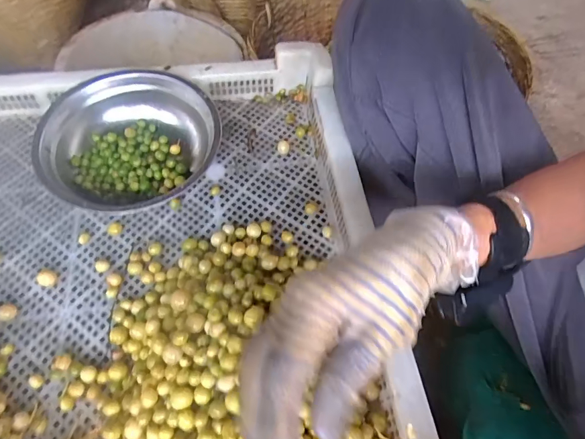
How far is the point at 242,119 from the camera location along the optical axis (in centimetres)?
49.7

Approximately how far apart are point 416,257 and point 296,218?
21.1 centimetres

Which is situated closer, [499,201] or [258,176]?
[499,201]

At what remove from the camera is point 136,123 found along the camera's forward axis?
470mm

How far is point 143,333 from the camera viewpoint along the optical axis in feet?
1.118

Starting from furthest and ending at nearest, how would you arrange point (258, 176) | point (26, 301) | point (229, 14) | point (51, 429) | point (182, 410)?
point (229, 14)
point (258, 176)
point (26, 301)
point (51, 429)
point (182, 410)

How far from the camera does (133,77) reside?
0.456 meters

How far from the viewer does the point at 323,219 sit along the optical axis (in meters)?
0.422

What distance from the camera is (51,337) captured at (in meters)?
0.358

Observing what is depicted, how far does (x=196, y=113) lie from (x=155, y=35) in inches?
18.56

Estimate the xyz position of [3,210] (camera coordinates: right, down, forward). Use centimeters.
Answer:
(-30.7, -1.0, 42.1)

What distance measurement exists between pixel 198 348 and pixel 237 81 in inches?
13.07

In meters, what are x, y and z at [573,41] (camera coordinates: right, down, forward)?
(0.763, -0.482, 1.079)

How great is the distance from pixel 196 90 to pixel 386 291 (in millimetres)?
336

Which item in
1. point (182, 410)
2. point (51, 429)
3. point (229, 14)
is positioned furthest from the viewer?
point (229, 14)

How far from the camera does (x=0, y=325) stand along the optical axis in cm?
35.8

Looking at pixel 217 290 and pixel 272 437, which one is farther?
pixel 217 290

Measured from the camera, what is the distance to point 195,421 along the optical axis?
11.28 inches

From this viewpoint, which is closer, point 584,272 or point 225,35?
point 584,272

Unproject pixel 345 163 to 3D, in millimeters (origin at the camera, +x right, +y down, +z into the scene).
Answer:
(55, -58, 413)

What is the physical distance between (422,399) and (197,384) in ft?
0.550

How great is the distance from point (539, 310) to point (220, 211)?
0.330 m

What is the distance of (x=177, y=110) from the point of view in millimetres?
456
